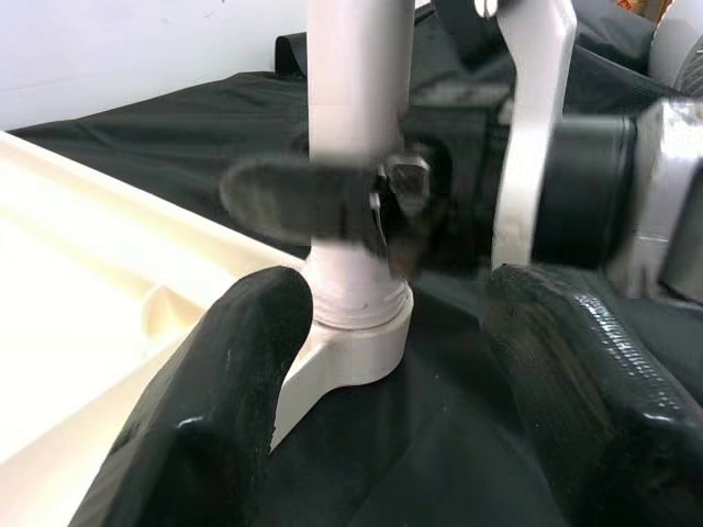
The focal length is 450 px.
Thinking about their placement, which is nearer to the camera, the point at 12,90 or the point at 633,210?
the point at 633,210

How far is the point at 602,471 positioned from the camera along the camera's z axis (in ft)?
0.199

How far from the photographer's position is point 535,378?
7.3cm

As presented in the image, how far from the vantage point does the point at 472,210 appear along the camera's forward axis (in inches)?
4.91

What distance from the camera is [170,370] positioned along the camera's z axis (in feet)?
0.207

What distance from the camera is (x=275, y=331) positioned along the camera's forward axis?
0.271 ft

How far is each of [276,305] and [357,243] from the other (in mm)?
60

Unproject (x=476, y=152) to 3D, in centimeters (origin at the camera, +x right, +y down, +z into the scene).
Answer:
(3.3, -3.0, 12.1)

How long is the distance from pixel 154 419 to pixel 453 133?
102mm

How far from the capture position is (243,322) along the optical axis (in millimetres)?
72

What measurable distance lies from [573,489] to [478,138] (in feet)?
0.284

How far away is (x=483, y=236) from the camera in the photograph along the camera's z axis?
0.412ft

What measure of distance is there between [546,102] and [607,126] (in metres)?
0.022

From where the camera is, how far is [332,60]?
149mm

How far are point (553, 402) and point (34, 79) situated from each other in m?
0.615

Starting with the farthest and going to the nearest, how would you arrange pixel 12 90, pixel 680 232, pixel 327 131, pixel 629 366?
pixel 12 90 → pixel 327 131 → pixel 680 232 → pixel 629 366

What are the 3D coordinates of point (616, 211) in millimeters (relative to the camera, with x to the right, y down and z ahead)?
(66, -13, 113)

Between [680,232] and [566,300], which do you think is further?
[680,232]

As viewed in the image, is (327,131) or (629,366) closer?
(629,366)

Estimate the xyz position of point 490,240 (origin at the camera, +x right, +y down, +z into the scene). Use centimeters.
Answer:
(3.8, -0.6, 12.5)

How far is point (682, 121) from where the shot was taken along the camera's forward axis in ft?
0.332

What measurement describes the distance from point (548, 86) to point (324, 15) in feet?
0.260

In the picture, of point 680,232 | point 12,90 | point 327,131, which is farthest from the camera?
point 12,90
